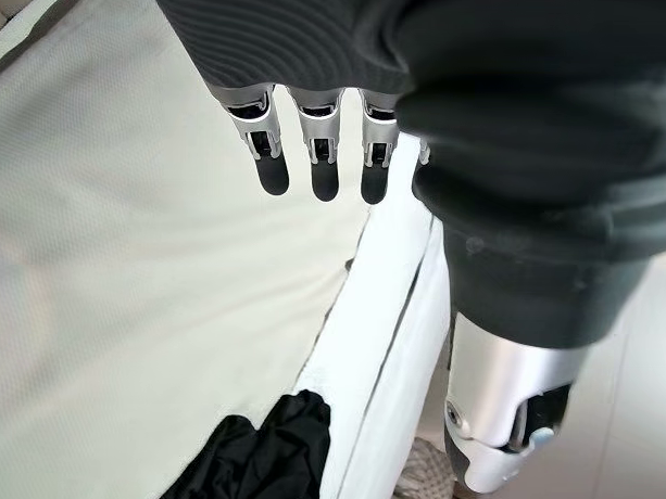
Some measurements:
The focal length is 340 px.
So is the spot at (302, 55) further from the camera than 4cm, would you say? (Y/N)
Y

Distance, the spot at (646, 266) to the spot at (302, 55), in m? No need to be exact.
It comes to 0.08m.

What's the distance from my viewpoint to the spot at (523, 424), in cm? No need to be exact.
I'd estimate 8cm.

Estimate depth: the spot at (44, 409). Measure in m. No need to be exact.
The depth is 0.27m.

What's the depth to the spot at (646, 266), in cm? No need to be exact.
It's roughly 6cm from the lens.

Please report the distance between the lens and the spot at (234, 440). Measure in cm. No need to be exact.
Approximately 44cm.

